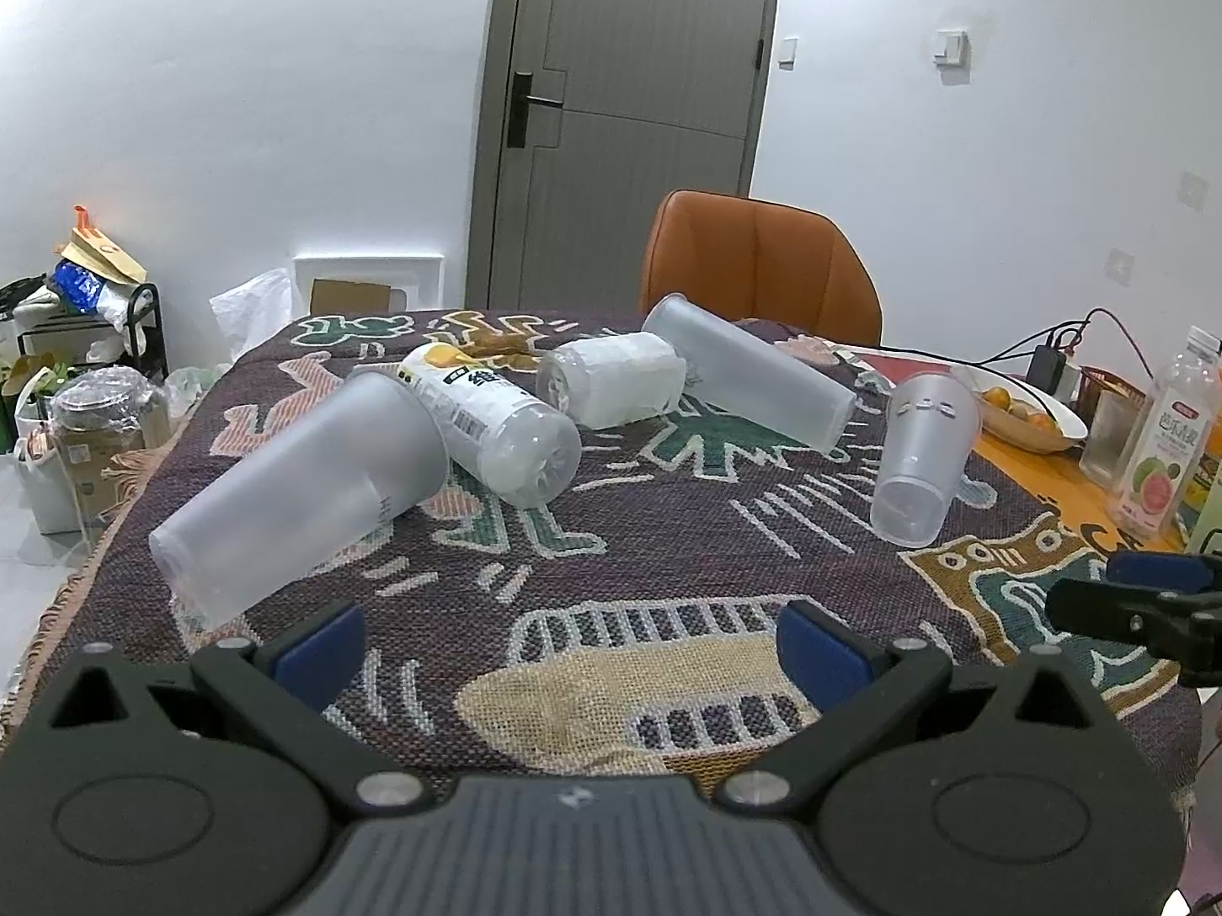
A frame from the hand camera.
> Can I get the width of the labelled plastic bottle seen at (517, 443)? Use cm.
5.6 cm.
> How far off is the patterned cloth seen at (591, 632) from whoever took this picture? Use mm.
286 mm.
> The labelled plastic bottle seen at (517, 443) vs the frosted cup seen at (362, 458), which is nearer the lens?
The frosted cup.
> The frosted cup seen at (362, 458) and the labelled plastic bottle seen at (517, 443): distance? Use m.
0.091 m.
